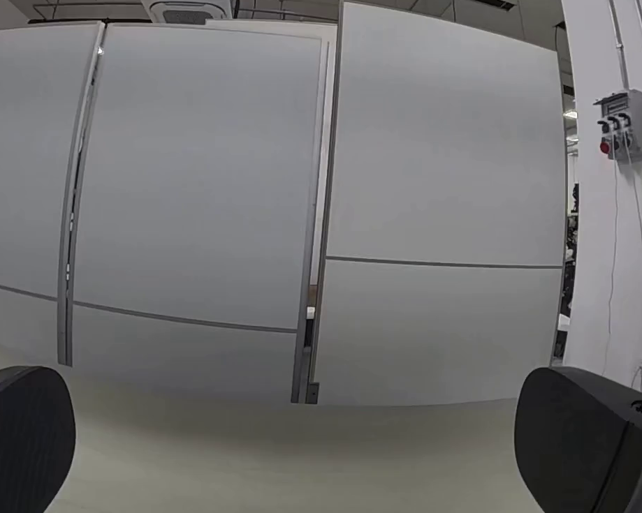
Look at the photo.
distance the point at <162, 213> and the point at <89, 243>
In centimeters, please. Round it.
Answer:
It comes to 34 cm.
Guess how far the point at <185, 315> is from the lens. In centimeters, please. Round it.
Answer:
Maybe 151 cm.
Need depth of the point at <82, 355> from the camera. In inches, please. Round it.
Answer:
57 in from the camera.
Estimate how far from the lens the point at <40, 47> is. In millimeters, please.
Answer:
It's 1313 mm away.
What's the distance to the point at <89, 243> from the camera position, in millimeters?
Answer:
Maybe 1431 mm.
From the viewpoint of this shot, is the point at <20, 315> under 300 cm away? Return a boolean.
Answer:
True
